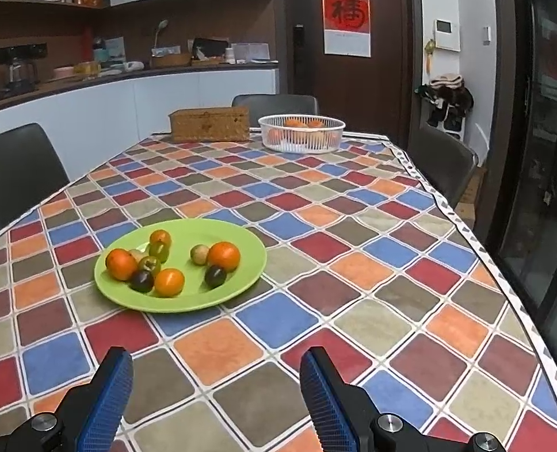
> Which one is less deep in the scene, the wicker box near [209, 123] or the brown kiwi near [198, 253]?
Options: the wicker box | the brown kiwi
the brown kiwi
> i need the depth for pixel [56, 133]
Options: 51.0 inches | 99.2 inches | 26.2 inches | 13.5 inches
51.0 inches
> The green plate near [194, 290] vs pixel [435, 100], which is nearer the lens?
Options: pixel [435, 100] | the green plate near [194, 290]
the green plate near [194, 290]
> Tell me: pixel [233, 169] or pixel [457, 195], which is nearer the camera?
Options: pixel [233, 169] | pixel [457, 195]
pixel [457, 195]
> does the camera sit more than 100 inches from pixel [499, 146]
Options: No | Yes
No
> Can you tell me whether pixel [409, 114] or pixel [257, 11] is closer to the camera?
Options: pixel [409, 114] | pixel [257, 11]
pixel [257, 11]
